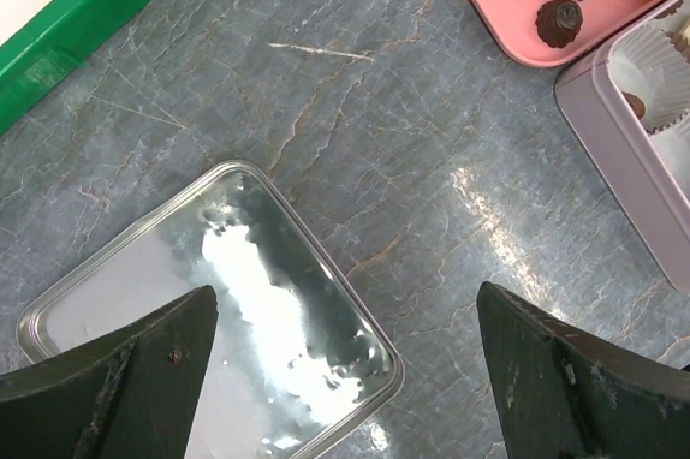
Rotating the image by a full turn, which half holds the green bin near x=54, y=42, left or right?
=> Left.
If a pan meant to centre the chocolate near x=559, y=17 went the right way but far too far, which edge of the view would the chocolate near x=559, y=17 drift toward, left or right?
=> Left.
